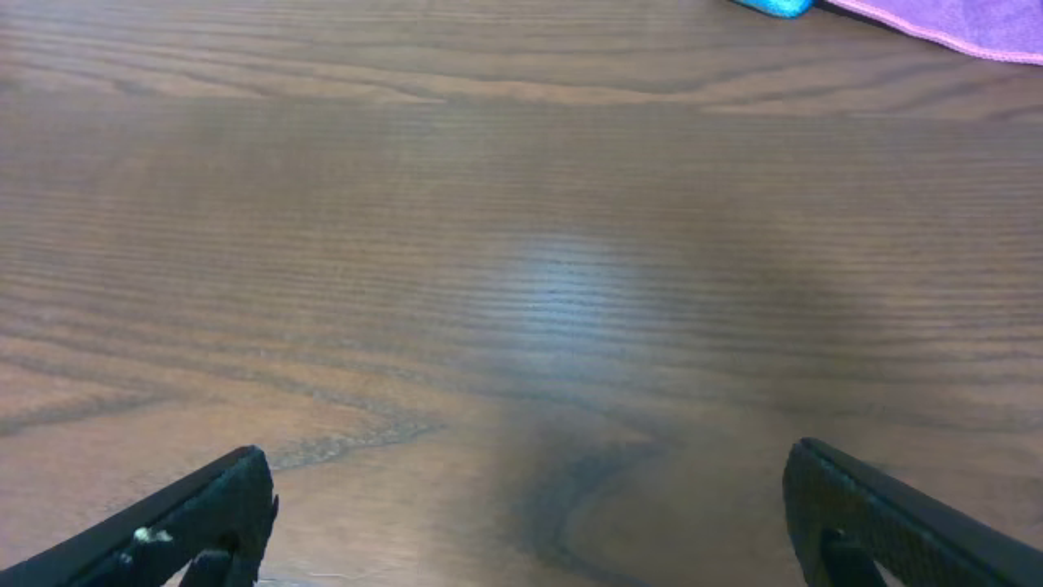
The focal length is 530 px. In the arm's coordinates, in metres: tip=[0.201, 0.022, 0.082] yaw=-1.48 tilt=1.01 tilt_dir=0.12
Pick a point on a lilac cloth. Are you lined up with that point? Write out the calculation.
Lilac cloth: pixel (990, 30)
Spot straight below the gripper: (531, 554)
Gap right in the image ≈ 0.260 m
Gap up in the image ≈ 0.266 m
Image right, in the arm's axes = (cos(yaw), sin(yaw)) = (cos(-1.48), sin(-1.48)) = (0.091, -0.996)
Image up, in the arm's axes = (-sin(yaw), cos(yaw)) = (0.996, 0.091)
Move = gap right * image right + gap up * image up = 0.260 * (0.091, -0.996) + 0.266 * (0.996, 0.091) = (0.289, -0.235) m
Target = tip + move = (0.201, 0.022) + (0.289, -0.235) = (0.490, -0.213) m
Distance to move = sqrt(0.289^2 + (-0.235)^2) = 0.372 m
Lined up (within 0.02 m)? 0.372 >= 0.02, so no
